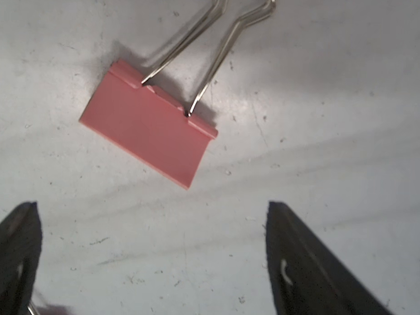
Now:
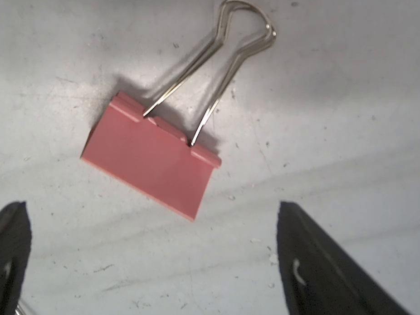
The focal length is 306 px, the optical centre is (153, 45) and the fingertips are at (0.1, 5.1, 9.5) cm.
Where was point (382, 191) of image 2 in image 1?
[379, 171]
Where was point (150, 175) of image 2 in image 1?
[147, 144]
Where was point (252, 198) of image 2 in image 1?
[248, 174]
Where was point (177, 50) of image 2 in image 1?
[177, 18]
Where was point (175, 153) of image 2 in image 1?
[172, 123]
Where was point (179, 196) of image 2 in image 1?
[175, 167]
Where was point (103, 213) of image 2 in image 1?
[100, 184]
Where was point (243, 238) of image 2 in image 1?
[238, 215]
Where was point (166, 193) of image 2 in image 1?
[162, 163]
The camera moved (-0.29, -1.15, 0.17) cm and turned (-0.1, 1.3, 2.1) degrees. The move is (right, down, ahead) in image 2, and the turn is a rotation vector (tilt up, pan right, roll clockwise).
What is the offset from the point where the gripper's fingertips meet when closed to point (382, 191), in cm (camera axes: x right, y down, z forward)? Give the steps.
Same point in image 1: (379, 171)
Lens distortion: small
Corrected for the turn = (379, 171) rotated by (0.1, -1.3, -2.1) degrees = (373, 160)
Parallax in y = 160 - 191 = -31 px
Pixels from centre = 160 - 45 = 115 px
Depth = (focal length * move down - pixels from centre * move ahead) / parallax = (306 * (-1.15) - 115 * 0.17) / (-31) = (-351.9 - 19.55) / (-31) = -371.45 / (-31) = 12.0 cm
Right of the camera: about 9.0 cm
Down from the camera: about 5.4 cm
Offset = (right, down, depth) - fingertips = (9.0, 5.4, 12.0) - (0.1, 5.1, 9.5) = (8.9, 0.3, 2.5) cm
Would the fingertips close on that exact spot? no
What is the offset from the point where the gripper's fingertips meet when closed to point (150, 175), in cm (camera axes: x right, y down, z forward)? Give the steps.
Same point in image 1: (147, 144)
Lens distortion: small
Corrected for the turn = (147, 144) rotated by (0.1, -1.3, -2.1) degrees = (144, 144)
Parallax in y = 144 - 175 = -31 px
Pixels from centre = 144 - 45 = 99 px
Depth = (focal length * move down - pixels from centre * move ahead) / parallax = (306 * (-1.15) - 99 * 0.17) / (-31) = (-351.9 - 16.83) / (-31) = -368.73 / (-31) = 11.9 cm
Right of the camera: about -0.1 cm
Down from the camera: about 4.7 cm
Offset = (right, down, depth) - fingertips = (-0.1, 4.7, 11.9) - (0.1, 5.1, 9.5) = (-0.2, -0.4, 2.4) cm
Would the fingertips close on that exact spot? no
